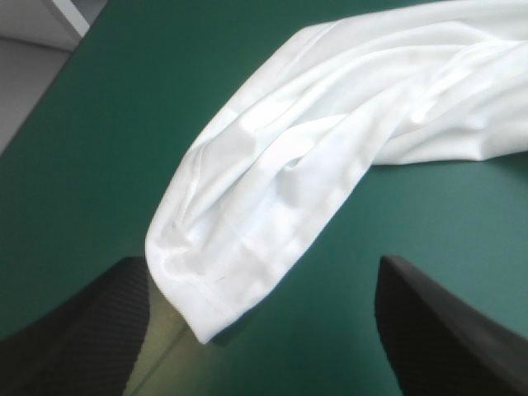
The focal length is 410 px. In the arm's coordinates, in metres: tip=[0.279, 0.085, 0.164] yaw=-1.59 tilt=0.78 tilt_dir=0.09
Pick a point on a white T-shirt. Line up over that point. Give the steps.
White T-shirt: pixel (272, 182)
Spot straight below the gripper: (285, 313)
Error right in the picture: about -0.003 m
Error up in the picture: about 0.069 m
Picture right, in the arm's axes = (cos(yaw), sin(yaw)) = (cos(-1.59), sin(-1.59)) = (-0.019, -1.000)
Picture up, in the arm's axes = (-sin(yaw), cos(yaw)) = (1.000, -0.019)
Move = error right * picture right + error up * picture up = -0.003 * (-0.019, -1.000) + 0.069 * (1.000, -0.019) = (0.069, 0.002) m
New position = tip + move = (0.279, 0.085) + (0.069, 0.002) = (0.348, 0.087) m
Distance to move = sqrt(0.069^2 + 0.002^2) = 0.069 m
Lined up to begin with (within 0.02 m)? 0.069 >= 0.02, so no
